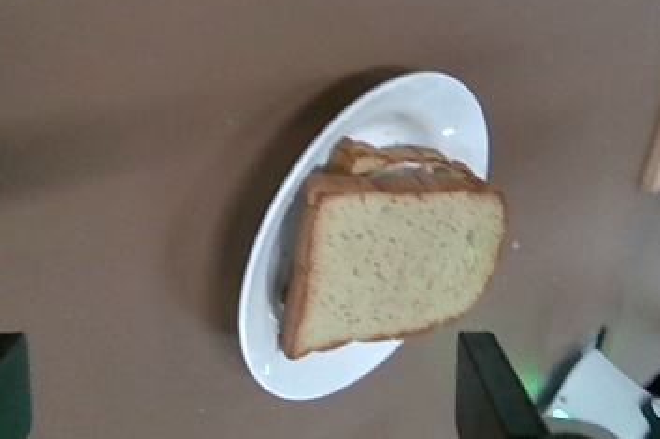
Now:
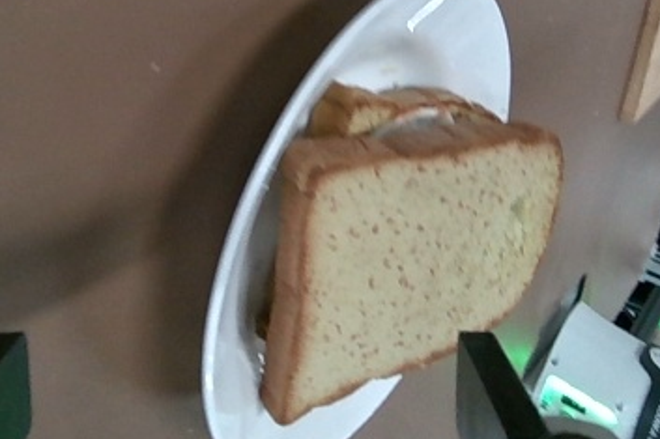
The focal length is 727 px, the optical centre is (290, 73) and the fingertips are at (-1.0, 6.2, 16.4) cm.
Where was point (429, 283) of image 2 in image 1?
[398, 279]
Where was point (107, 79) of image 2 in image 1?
[201, 126]
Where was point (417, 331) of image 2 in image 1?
[389, 312]
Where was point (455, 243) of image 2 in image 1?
[418, 255]
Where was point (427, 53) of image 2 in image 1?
[422, 123]
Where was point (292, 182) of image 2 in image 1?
[306, 199]
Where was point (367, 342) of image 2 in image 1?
[352, 313]
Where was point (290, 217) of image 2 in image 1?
[304, 221]
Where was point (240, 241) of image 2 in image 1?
[268, 234]
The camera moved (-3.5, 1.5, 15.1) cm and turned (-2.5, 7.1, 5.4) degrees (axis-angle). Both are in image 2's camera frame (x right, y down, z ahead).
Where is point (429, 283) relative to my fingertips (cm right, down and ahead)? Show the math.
In image 1: (398, 279)
Lens distortion: small
Without the rotation = (398, 279) rotated by (2.5, -7.1, -5.4) degrees = (323, 236)
Parallax in x = 323 - 429 = -106 px
Pixels from centre = 323 - 290 = 33 px
Depth = (focal length * move right - pixels from centre * move ahead) / parallax = (727 * (-3.5) - 33 * 15.1) / (-106) = (-2544.5 - 498.3) / (-106) = -3042.8 / (-106) = 28.7 cm
Right of the camera = (x - centre x) * depth / focal length = (429 - 290) * 28.7 / 727 = 5.5 cm
Down from the camera = (y - centre y) * depth / focal length = (283 - 73) * 28.7 / 727 = 8.3 cm
From the fingertips = (right, down, depth) - fingertips = (5.5, 8.3, 28.7) - (-1.0, 6.2, 16.4) = (6.5, 2.1, 12.3) cm
Would closing now pinch that exact spot? no
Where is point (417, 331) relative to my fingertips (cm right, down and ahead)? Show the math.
In image 1: (389, 312)
Lens distortion: small
Without the rotation = (389, 312) rotated by (2.5, -7.1, -5.4) degrees = (318, 269)
Parallax in x = 318 - 417 = -99 px
Pixels from centre = 318 - 290 = 28 px
Depth = (focal length * move right - pixels from centre * move ahead) / parallax = (727 * (-3.5) - 28 * 15.1) / (-99) = (-2544.5 - 422.8) / (-99) = -2967.3 / (-99) = 30.0 cm
Right of the camera = (x - centre x) * depth / focal length = (417 - 290) * 30.0 / 727 = 5.2 cm
Down from the camera = (y - centre y) * depth / focal length = (331 - 73) * 30.0 / 727 = 10.6 cm
From the fingertips = (right, down, depth) - fingertips = (5.2, 10.6, 30.0) - (-1.0, 6.2, 16.4) = (6.2, 4.4, 13.6) cm
Would closing now pinch that exact spot? no
